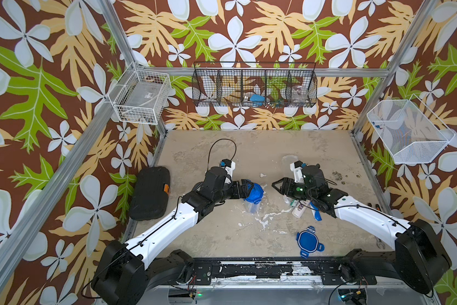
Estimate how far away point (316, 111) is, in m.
1.16
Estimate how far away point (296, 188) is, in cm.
73.9
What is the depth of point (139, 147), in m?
1.01
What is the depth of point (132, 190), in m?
0.94
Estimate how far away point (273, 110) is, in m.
1.16
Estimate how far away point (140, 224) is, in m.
0.88
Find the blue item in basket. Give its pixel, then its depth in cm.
(257, 98), 96.0 cm
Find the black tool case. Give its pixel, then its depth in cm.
(151, 192), 90.0 cm
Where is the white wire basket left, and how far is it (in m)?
(139, 96), 0.868 m
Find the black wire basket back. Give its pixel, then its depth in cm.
(229, 84), 101.6 cm
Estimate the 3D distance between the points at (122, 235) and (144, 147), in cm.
43.4
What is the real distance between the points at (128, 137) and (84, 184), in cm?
30.8
